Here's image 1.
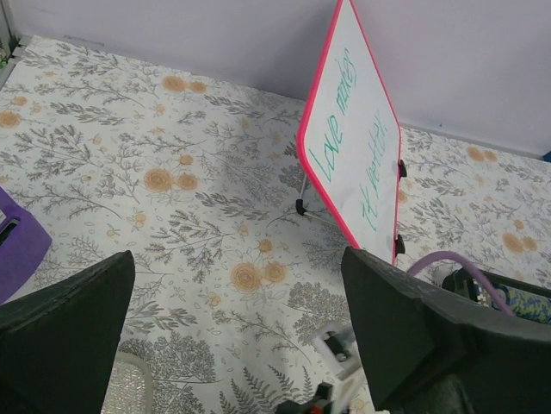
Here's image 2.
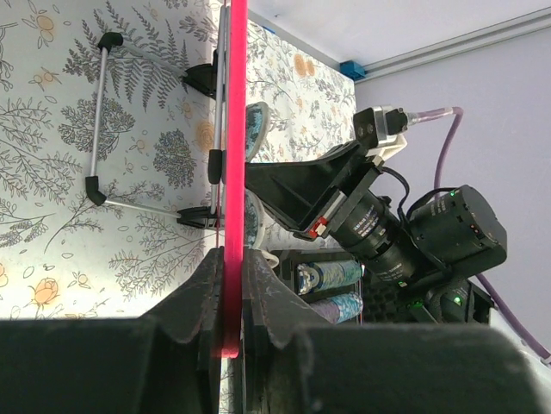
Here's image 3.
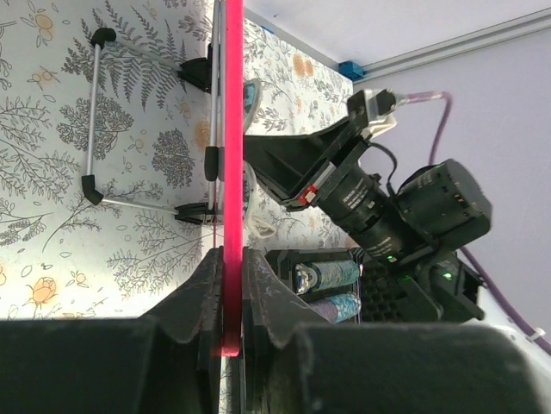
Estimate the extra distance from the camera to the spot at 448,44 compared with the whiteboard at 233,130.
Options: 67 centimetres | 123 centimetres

67 centimetres

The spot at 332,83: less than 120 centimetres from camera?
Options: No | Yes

Yes

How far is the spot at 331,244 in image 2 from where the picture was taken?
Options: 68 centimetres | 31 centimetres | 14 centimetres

68 centimetres

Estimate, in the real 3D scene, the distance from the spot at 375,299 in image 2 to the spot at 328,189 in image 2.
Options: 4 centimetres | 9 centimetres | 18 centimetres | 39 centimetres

39 centimetres

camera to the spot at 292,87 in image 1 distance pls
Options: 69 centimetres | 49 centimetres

69 centimetres

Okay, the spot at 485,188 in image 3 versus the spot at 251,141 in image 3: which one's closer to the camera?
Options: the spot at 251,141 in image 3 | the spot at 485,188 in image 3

the spot at 251,141 in image 3

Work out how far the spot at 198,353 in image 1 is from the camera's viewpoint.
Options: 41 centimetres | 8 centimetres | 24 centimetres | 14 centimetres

41 centimetres

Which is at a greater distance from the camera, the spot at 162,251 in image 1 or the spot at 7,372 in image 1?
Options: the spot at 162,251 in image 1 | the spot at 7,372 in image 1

the spot at 162,251 in image 1

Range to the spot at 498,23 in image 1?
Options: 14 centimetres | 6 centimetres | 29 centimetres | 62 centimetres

62 centimetres

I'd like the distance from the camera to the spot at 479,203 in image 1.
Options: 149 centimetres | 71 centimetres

71 centimetres

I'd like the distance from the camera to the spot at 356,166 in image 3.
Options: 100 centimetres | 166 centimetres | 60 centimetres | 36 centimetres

36 centimetres

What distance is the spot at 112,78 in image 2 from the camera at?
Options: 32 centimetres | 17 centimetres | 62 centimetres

32 centimetres

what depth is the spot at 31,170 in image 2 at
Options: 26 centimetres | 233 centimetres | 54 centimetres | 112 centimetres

26 centimetres

